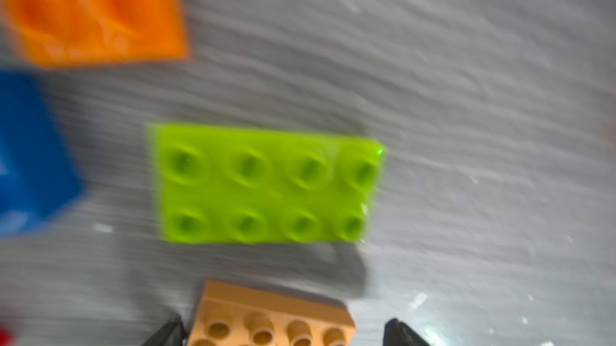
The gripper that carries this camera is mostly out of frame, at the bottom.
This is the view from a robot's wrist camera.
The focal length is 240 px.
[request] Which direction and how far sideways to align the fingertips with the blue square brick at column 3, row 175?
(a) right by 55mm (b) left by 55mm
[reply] (b) left by 55mm
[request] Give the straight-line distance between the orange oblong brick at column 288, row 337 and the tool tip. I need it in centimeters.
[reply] 0.4cm
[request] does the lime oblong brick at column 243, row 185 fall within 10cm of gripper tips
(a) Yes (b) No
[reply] (a) Yes
